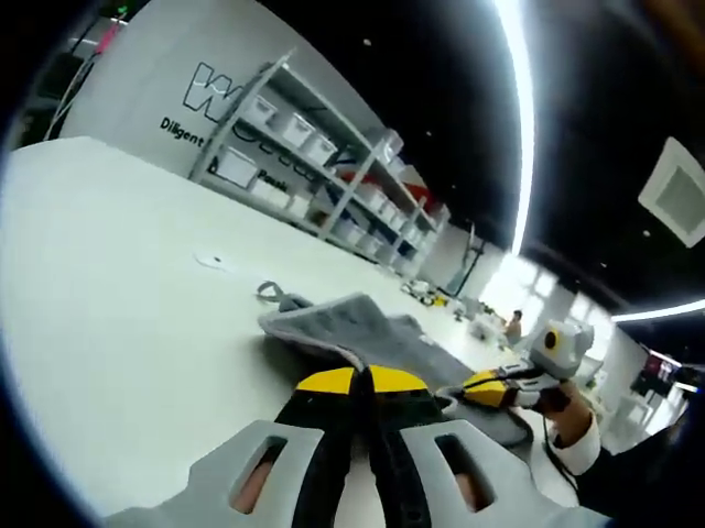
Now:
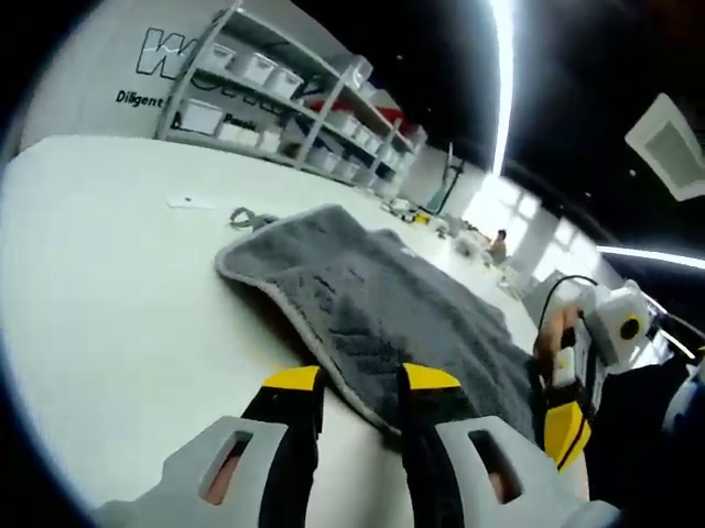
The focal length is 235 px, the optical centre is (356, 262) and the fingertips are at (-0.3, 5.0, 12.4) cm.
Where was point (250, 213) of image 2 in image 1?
[278, 289]
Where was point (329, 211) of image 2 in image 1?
[358, 301]
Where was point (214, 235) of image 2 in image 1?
[240, 306]
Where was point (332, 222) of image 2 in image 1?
[361, 313]
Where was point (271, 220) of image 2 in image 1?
[302, 304]
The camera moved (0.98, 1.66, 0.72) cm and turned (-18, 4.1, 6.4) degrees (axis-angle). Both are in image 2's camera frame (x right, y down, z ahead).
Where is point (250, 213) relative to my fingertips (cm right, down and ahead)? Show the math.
Same point in image 1: (278, 289)
Lens distortion: too large to triangulate
Depth ≈ 23.9 cm
Right of the camera ≈ -11.9 cm
Down from the camera ≈ -5.5 cm
Offset = (right, down, depth) - fingertips = (-11.9, -5.5, 23.9) - (-0.3, 5.0, 12.4) = (-11.6, -10.5, 11.5) cm
Is that point where the fingertips would close? no
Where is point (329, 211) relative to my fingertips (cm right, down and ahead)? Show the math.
Same point in image 1: (358, 301)
Lens distortion: too large to triangulate
Depth ≈ 27.3 cm
Right of the camera ≈ -3.2 cm
Down from the camera ≈ -6.1 cm
Offset = (right, down, depth) - fingertips = (-3.2, -6.1, 27.3) - (-0.3, 5.0, 12.4) = (-2.9, -11.1, 14.9) cm
Is that point where the fingertips would close? no
